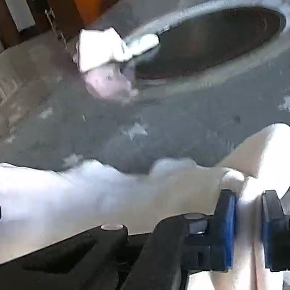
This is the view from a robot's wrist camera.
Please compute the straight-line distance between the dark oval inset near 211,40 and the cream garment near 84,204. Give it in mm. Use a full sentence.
A string stretched from the dark oval inset near 211,40 to the cream garment near 84,204 would measure 319 millimeters.

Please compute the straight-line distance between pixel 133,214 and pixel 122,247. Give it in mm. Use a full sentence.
A string stretched from pixel 133,214 to pixel 122,247 would measure 110 millimeters.

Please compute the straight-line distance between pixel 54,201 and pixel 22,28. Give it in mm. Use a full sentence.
A string stretched from pixel 54,201 to pixel 22,28 would measure 4901 millimeters.

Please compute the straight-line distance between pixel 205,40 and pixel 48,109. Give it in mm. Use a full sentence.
A string stretched from pixel 205,40 to pixel 48,109 would measure 224 millimeters.

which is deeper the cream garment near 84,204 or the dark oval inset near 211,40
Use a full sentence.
Ranking the cream garment near 84,204 and the dark oval inset near 211,40 by depth, the farther comes out as the dark oval inset.

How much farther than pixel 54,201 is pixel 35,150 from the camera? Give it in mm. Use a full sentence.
The additional distance from the camera to pixel 35,150, beyond pixel 54,201, is 173 millimeters.

